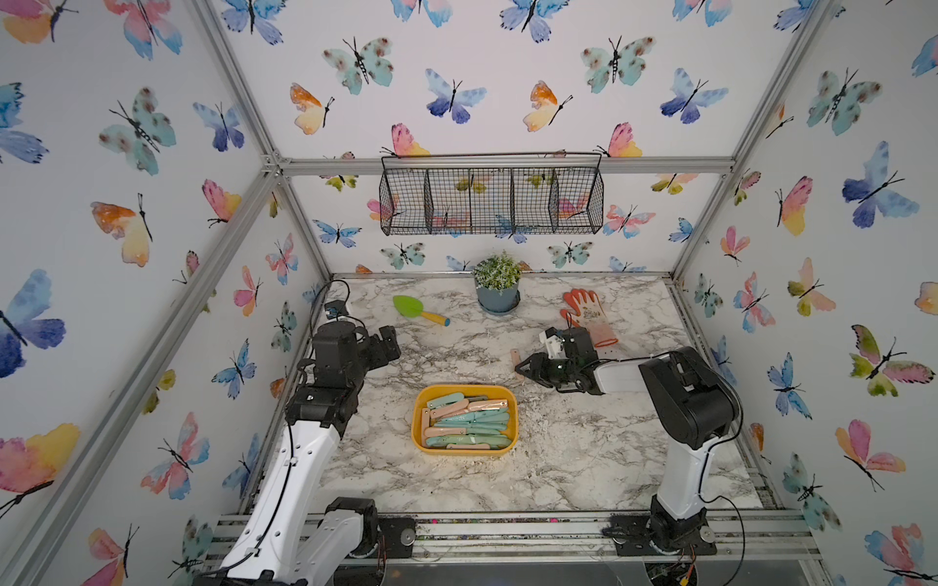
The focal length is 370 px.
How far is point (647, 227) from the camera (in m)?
1.131
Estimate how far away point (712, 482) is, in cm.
82.7
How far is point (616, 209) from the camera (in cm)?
109.1
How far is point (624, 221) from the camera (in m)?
1.133
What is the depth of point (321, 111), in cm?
86.9
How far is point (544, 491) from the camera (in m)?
0.815
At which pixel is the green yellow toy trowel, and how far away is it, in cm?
(410, 306), 116.1 cm
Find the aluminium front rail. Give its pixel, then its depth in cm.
(488, 535), 76.7 cm
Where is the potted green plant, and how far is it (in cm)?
(497, 276), 101.0 cm
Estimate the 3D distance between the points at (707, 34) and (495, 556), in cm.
114.4
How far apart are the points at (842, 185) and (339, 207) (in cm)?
115.0
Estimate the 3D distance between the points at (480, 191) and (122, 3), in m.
0.715
